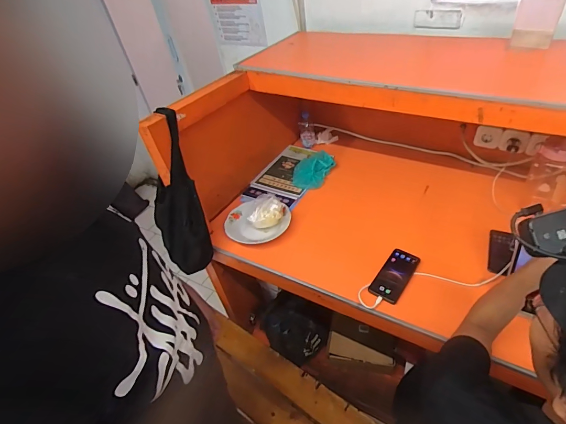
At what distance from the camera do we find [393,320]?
0.770 m

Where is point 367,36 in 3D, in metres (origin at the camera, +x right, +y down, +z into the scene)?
(0.307, -0.635, 1.151)

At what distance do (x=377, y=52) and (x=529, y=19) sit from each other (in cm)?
48.5

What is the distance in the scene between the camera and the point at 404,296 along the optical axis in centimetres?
80.9

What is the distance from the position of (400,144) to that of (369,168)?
0.555 ft

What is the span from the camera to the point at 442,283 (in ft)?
2.666

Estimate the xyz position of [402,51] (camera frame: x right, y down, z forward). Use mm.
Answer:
(434, -582, 1140)

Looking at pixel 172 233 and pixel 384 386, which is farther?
pixel 384 386

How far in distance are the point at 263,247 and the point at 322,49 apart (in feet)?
2.491

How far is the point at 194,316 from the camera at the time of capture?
0.572 metres

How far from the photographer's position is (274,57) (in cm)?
118.6

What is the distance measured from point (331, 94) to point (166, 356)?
0.735 metres

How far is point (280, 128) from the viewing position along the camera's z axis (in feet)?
4.240

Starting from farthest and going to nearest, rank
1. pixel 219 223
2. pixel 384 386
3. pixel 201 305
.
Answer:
pixel 384 386 → pixel 219 223 → pixel 201 305

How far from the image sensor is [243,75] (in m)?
1.032

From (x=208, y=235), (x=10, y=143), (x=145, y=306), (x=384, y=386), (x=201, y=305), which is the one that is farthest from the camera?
(x=384, y=386)

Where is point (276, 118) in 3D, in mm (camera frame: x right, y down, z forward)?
(-22, -358, 1249)

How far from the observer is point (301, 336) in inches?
51.48

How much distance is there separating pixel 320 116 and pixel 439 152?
1.673 ft

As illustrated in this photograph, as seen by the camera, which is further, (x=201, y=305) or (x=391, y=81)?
(x=391, y=81)

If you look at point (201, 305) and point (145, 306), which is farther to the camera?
point (201, 305)

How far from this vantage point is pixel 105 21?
1986 mm

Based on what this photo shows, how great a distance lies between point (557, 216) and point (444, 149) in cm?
98.5
